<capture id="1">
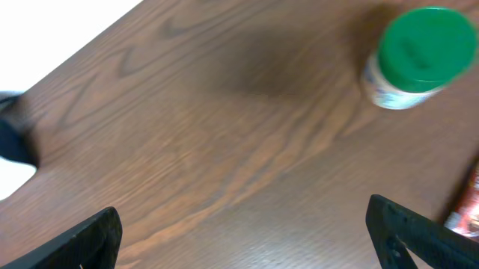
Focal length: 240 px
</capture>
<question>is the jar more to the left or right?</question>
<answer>right</answer>
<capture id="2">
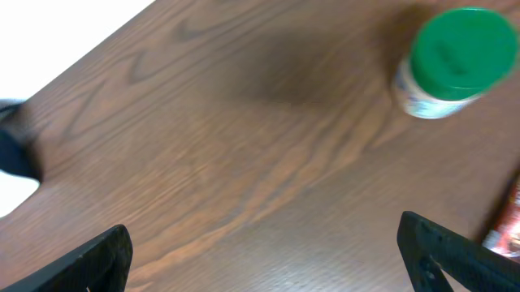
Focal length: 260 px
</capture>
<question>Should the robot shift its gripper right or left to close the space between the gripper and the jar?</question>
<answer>right</answer>
